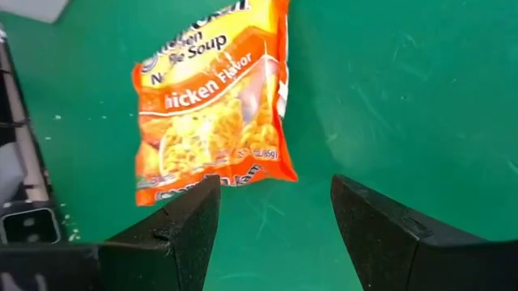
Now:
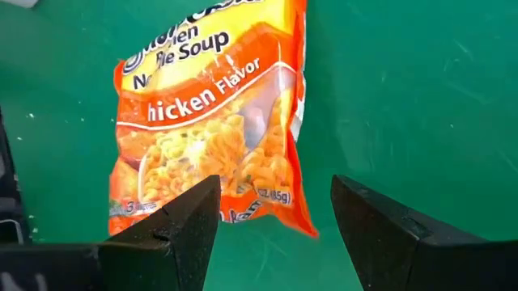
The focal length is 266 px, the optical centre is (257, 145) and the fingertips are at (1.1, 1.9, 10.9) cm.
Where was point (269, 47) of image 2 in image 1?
[257, 44]
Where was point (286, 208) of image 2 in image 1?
[274, 162]
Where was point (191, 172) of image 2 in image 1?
[202, 146]
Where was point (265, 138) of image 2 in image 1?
[258, 113]
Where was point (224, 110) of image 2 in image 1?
[225, 96]
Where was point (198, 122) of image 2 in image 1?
[206, 107]
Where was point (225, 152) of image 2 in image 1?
[228, 128]
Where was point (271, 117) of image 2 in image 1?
[261, 97]
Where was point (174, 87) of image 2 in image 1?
[185, 80]
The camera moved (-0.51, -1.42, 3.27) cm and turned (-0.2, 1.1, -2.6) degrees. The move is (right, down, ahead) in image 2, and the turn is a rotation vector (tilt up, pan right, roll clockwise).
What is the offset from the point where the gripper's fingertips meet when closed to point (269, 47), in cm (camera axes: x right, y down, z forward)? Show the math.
Match in image 1: (257, 44)
Lens distortion: small
Corrected for the turn = (257, 44) rotated by (0.2, -1.1, 2.6) degrees = (257, 43)
Parallax in x = 257 − 269 = -12 px
Pixels from centre = 257 − 257 = 0 px
Depth = (focal length × move right − pixels from centre × move ahead) ÷ parallax = (266 × (-0.51) − 0 × 3.27) ÷ (-12) = (-135.66 − 0) ÷ (-12) = -135.66 ÷ (-12) = 11.3 cm
Right of the camera = (x − centre x) × depth ÷ focal length = (269 − 257) × 11.3 ÷ 266 = 0.5 cm
Down from the camera = (y − centre y) × depth ÷ focal length = (47 − 145) × 11.3 ÷ 266 = -4.2 cm
From the fingertips = (right, down, depth) − fingertips = (0.5, -4.2, 11.3) − (1.1, 1.9, 10.9) = (-0.6, -6.1, 0.4) cm
Between the fingers? no
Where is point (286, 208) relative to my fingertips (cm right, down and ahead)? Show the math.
Match in image 1: (274, 162)
Lens distortion: small
Corrected for the turn = (274, 162) rotated by (0.2, -1.1, 2.6) degrees = (268, 162)
Parallax in y = 162 − 208 = -46 px
Pixels from centre = 162 − 145 = 17 px
Depth = (focal length × move down − pixels from centre × move ahead) ÷ parallax = (266 × (-1.42) − 17 × 3.27) ÷ (-46) = (-377.72 − 55.59) ÷ (-46) = -433.31 ÷ (-46) = 9.4 cm
Right of the camera = (x − centre x) × depth ÷ focal length = (286 − 257) × 9.4 ÷ 266 = 1.0 cm
Down from the camera = (y − centre y) × depth ÷ focal length = (208 − 145) × 9.4 ÷ 266 = 2.2 cm
From the fingertips = (right, down, depth) − fingertips = (1.0, 2.2, 9.4) − (1.1, 1.9, 10.9) = (-0.1, 0.3, -1.5) cm
Between the fingers? yes
